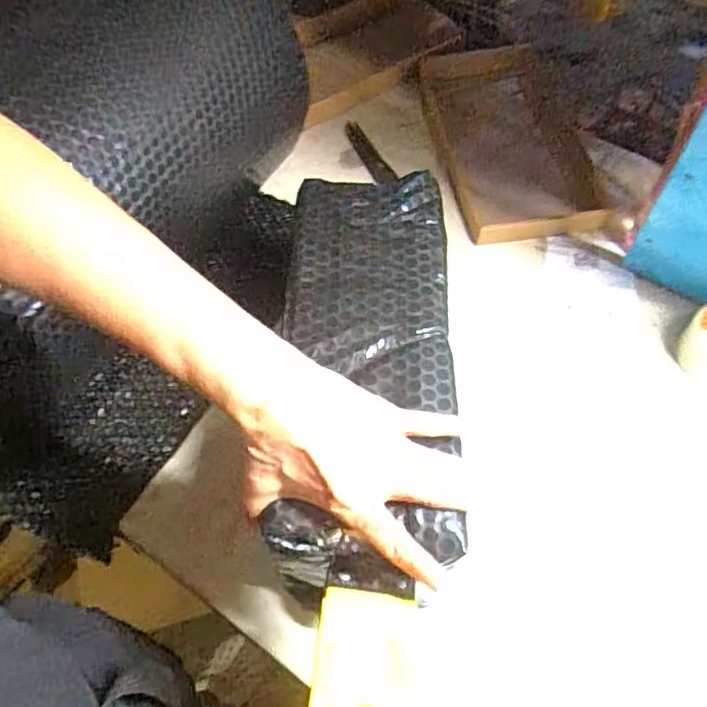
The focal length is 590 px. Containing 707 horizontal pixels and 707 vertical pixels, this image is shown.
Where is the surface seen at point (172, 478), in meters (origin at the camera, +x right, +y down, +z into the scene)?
(-0.173, 0.119, 0.562)

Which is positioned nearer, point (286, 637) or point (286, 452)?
point (286, 452)

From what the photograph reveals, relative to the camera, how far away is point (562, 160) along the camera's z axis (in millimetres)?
771

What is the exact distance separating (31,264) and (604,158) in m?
0.747

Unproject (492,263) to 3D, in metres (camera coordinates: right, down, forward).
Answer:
(0.168, -0.109, 0.709)

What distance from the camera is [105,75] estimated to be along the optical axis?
1.596ft

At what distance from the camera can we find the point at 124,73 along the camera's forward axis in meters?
0.492

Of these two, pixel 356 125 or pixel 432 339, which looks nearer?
pixel 432 339

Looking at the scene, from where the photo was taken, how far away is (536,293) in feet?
2.240

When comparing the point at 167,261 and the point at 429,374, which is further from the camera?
the point at 429,374

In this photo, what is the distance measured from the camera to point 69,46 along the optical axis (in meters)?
0.482

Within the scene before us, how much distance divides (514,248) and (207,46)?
40.6 cm

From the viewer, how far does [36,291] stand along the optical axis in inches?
11.13

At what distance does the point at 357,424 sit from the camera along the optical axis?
358mm

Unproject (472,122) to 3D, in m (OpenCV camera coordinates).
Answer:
(0.167, -0.325, 0.830)

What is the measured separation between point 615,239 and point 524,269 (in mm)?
143

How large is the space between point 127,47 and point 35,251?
30.9 cm

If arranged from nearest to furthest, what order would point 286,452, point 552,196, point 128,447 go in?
point 286,452
point 128,447
point 552,196

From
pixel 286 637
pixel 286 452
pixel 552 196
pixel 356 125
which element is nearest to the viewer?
pixel 286 452

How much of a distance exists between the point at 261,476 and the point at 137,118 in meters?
0.336

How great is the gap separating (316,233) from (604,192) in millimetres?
474

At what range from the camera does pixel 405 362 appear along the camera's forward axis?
420mm

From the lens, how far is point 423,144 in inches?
32.39
